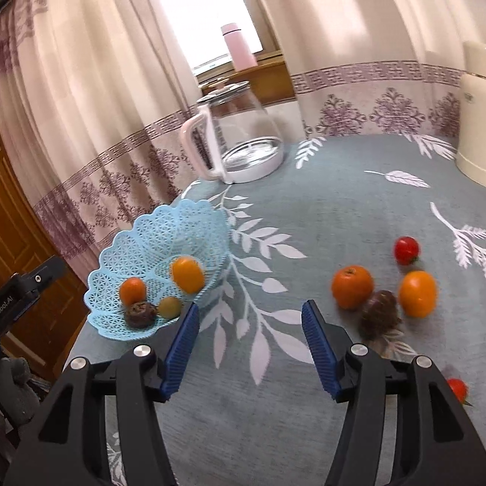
[request] Switching sharp focus from the smaller orange located at 185,270 to the dark brown fruit located at 380,313, should the focus distance move nearer or farther?
A. nearer
B. farther
[reply] A
[request] From which side of the photo should a sideways-moving cover start so that the large orange located at 351,282 stays visible longer than the smaller orange located at 185,270, right or left?
A. right
B. left
[reply] B
[request] If the arm adds an item to the right end of the row formed by the dark brown fruit located at 380,313 and the smaller orange located at 185,270, which one does it go next to, the dark brown fruit located at 380,313 or the smaller orange located at 185,270?
A. the smaller orange
B. the dark brown fruit
[reply] B
[request] Would the dark brown fruit located at 380,313 appear on the right or left if this photo were shown unmirrored?
A. right
B. left
[reply] A
[request] In a depth map from this camera where larger values mean farther, would the dark brown fruit located at 380,313 have a larger value than the smaller orange located at 185,270?
A. yes
B. no
[reply] B
